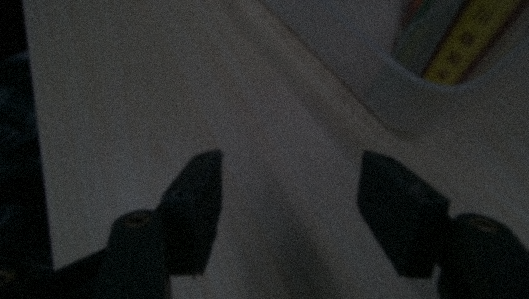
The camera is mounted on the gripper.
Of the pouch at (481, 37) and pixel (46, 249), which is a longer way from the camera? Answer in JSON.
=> {"value": "pixel (46, 249)"}
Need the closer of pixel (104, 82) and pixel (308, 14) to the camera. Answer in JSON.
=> {"value": "pixel (308, 14)"}
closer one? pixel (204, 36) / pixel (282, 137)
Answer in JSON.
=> {"value": "pixel (282, 137)"}
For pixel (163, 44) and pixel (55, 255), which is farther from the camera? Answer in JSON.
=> {"value": "pixel (163, 44)"}
